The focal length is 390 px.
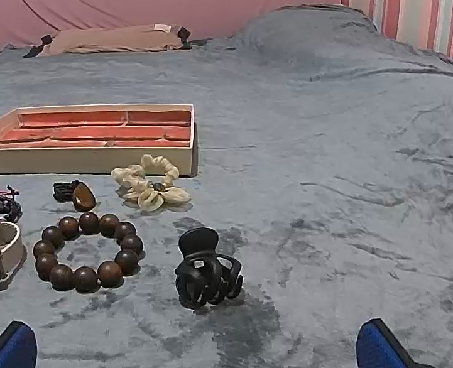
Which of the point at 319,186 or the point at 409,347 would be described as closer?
the point at 409,347

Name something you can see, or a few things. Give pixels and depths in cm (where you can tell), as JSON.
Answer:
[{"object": "glossy dark wooden bead bracelet", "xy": [88, 259]}, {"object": "plush grey velvet bed cover", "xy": [381, 206], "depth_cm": 42.8}]

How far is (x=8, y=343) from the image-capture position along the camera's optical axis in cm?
8.5

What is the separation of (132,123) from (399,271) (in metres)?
0.50

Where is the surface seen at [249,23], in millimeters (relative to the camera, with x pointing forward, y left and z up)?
(1883, -127, 830)

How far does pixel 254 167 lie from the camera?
0.51m

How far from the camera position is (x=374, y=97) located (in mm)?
761

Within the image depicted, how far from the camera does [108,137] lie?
0.58 m

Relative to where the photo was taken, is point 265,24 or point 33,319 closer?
point 33,319

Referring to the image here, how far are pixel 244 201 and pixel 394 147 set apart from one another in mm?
299

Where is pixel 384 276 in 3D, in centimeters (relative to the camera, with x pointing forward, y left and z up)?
(31.5, -14.0, -7.8)

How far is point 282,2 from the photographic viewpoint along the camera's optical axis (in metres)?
2.03

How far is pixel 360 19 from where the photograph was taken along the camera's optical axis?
1.78m

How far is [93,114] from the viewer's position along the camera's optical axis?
660mm

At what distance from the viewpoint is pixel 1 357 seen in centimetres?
7.9

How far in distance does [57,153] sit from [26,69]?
3.314 ft

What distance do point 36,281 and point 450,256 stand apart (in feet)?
1.27

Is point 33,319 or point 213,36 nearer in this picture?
point 33,319
